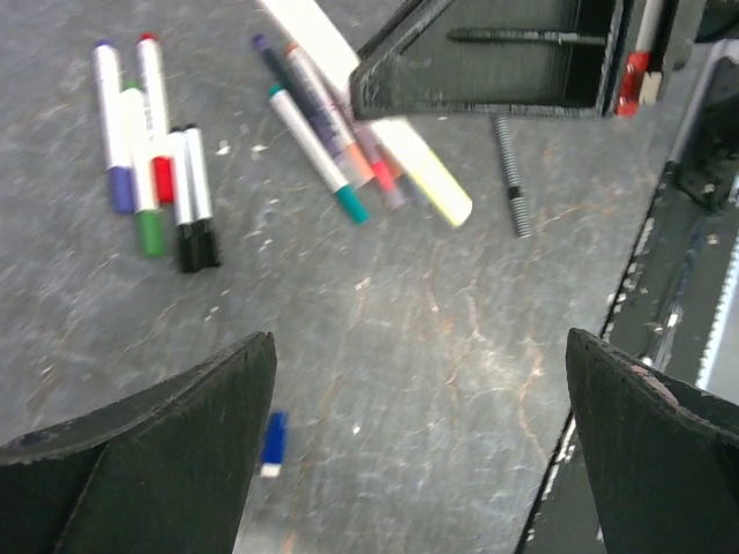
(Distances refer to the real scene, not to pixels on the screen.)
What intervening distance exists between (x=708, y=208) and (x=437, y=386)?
0.361 meters

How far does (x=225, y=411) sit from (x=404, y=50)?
11.1 cm

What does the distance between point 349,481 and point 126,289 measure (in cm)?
20.1

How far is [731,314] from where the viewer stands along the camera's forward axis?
48.0 centimetres

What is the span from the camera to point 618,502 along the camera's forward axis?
4.02 inches

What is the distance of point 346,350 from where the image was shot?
1.233ft

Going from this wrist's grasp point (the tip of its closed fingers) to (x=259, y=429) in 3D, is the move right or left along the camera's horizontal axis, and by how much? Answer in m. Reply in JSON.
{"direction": "left", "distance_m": 0.044}

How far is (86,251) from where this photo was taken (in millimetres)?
345

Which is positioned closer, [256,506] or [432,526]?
[256,506]

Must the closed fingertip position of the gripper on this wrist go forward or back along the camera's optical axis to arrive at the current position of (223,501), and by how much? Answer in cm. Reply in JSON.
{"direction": "back", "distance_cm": 3.5}

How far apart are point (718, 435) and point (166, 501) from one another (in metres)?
0.090

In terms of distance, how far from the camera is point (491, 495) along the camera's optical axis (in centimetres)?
38.4

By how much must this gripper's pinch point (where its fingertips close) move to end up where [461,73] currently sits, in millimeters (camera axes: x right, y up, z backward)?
(14, 83, -5)

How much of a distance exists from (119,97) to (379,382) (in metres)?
0.270

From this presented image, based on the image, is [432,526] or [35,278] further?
[432,526]

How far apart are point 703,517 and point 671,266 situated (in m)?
0.477

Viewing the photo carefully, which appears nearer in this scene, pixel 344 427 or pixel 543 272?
pixel 344 427

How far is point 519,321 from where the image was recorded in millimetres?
417

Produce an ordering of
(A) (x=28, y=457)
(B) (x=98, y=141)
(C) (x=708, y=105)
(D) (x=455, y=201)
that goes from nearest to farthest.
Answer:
1. (A) (x=28, y=457)
2. (D) (x=455, y=201)
3. (B) (x=98, y=141)
4. (C) (x=708, y=105)

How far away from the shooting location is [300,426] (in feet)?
1.176

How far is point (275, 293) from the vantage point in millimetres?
370

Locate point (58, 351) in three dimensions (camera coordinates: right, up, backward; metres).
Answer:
(-0.192, -0.046, -0.331)

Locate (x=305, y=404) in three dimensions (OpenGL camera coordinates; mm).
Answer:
(-44, -91, -362)

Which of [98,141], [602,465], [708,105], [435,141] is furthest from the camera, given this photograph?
[708,105]

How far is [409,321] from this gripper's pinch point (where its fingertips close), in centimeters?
24.5

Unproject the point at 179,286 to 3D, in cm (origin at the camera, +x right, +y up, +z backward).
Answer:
(-12.8, -0.7, -35.5)

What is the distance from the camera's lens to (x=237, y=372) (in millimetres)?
122
